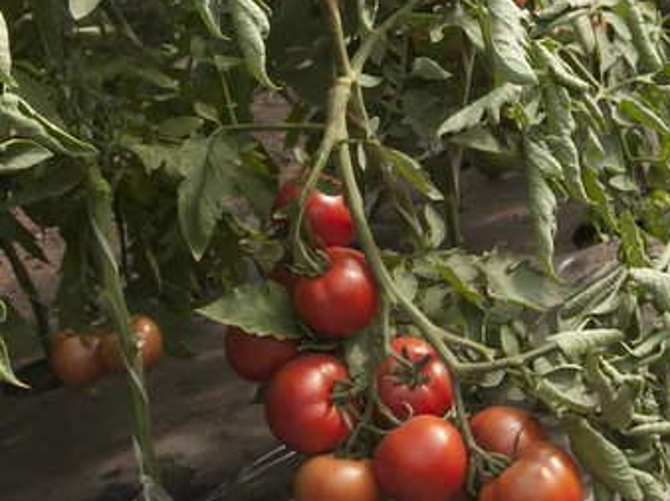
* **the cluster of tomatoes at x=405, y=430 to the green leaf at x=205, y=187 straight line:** 0.22 metres
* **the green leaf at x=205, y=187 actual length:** 0.09 metres
